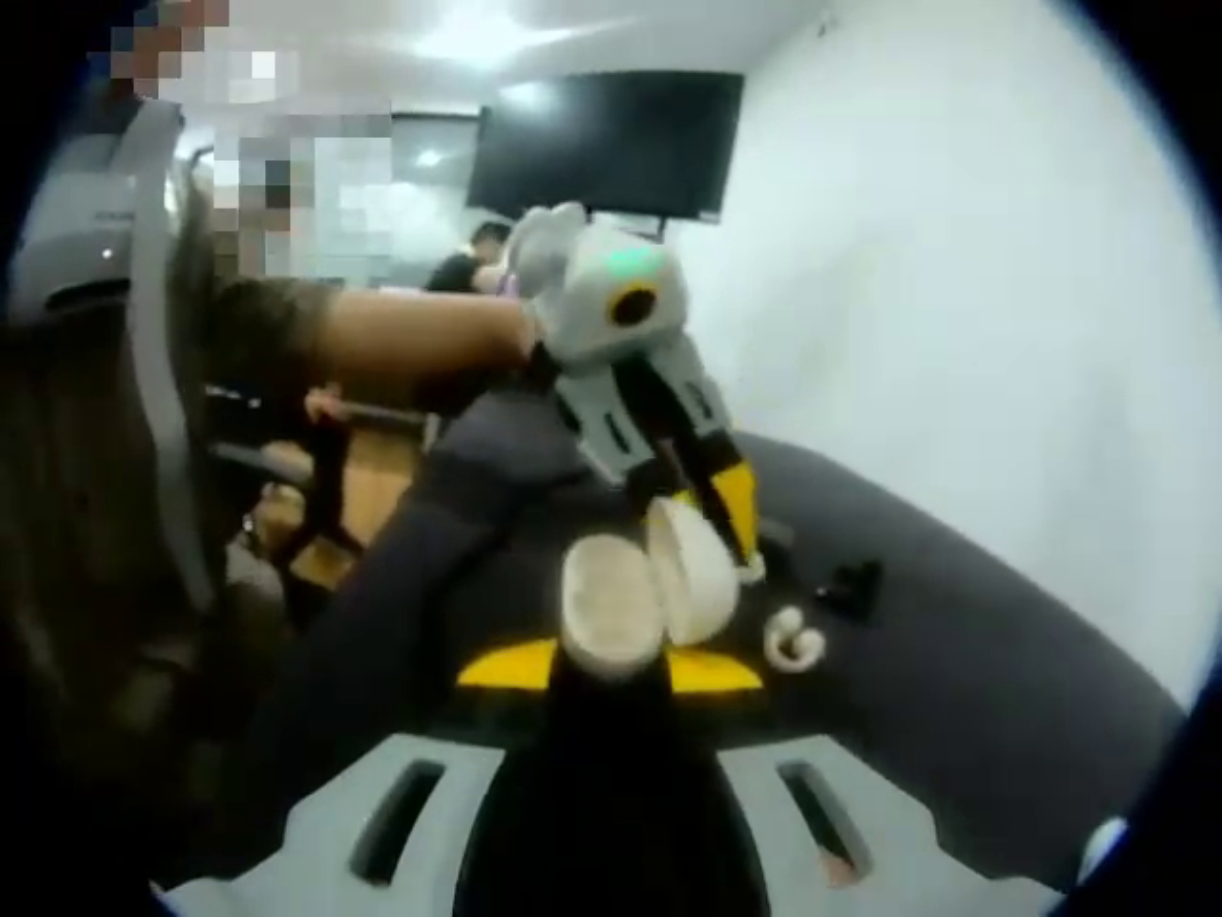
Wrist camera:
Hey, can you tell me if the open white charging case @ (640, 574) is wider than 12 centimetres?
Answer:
nope
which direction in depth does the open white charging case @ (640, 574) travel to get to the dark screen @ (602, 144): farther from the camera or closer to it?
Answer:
farther
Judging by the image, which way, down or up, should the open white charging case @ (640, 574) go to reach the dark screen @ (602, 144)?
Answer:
up
